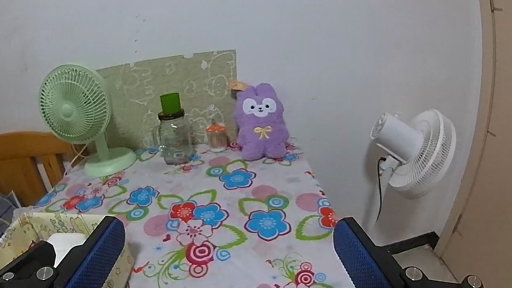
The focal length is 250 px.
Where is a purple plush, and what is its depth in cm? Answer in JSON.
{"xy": [263, 135], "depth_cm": 64.2}
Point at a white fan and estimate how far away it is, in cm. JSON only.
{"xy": [420, 148], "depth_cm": 57.5}
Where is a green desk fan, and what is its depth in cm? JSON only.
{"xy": [74, 98], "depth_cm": 52.1}
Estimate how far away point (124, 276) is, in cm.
30.8
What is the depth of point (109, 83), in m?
0.735
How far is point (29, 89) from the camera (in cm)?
72.9
